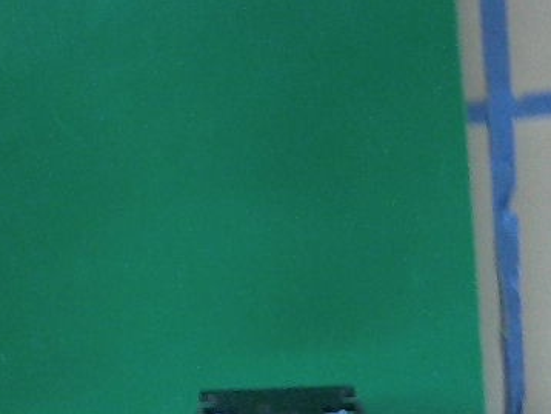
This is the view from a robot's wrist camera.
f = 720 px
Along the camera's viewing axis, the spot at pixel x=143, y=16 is one hundred eighty-nine millimetres out.
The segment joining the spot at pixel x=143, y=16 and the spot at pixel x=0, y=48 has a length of thirty-nine millimetres.
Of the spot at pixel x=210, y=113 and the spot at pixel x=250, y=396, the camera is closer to the spot at pixel x=250, y=396.
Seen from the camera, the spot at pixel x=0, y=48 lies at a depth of one hundred eighty-five millimetres.
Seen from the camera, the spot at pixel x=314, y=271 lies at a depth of two hundred six millimetres.
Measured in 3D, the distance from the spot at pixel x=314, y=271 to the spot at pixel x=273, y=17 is seventy-two millimetres.
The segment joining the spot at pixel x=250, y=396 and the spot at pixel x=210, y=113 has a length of seventy-nine millimetres.
